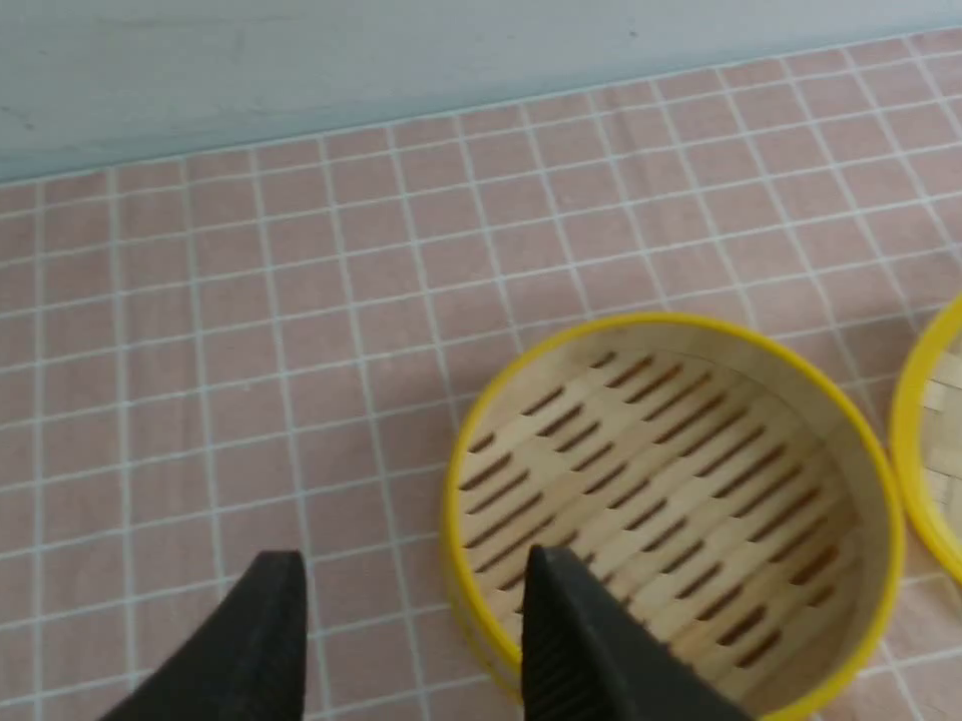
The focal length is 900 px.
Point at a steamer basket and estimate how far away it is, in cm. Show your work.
Position in the image: (869, 460)
Edges: (444, 489), (903, 535)
Apparent span = √((903 − 444)² + (535 − 489)²) = 461 px
Actual span ≈ 22.4 cm
Distance = focal length × actual span ÷ apparent span = 900 × 22.4 ÷ 461 = 43.7 cm
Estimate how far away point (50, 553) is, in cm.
50.1
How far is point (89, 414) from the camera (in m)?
0.54
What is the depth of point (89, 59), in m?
0.56
